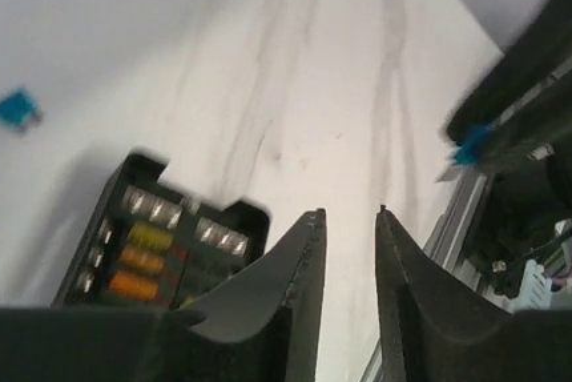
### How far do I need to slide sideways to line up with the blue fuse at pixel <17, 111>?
164 mm left.

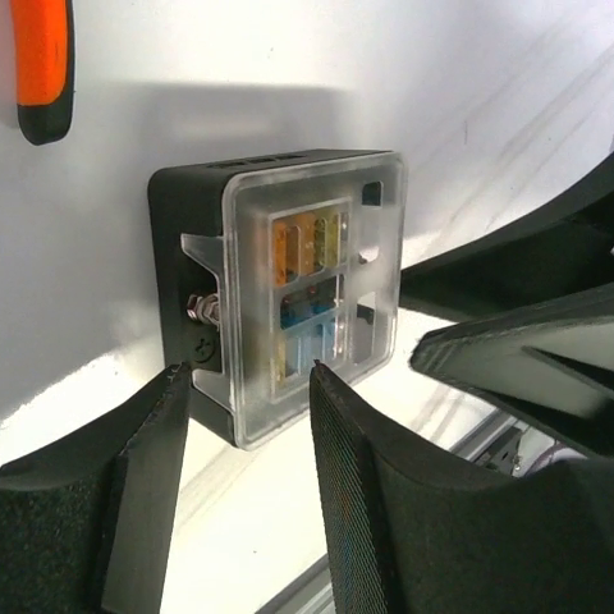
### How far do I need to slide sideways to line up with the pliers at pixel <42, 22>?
37 mm left.

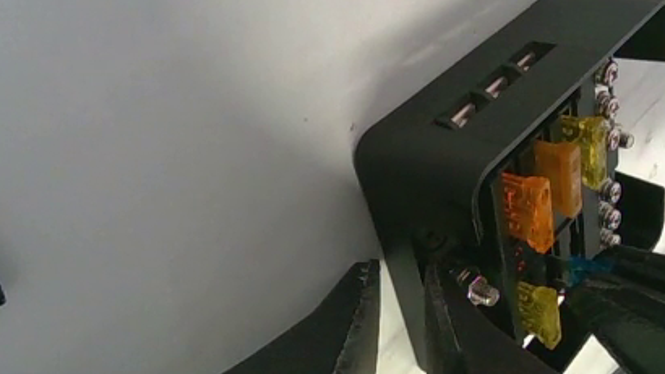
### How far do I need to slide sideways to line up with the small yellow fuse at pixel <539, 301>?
41 mm right.

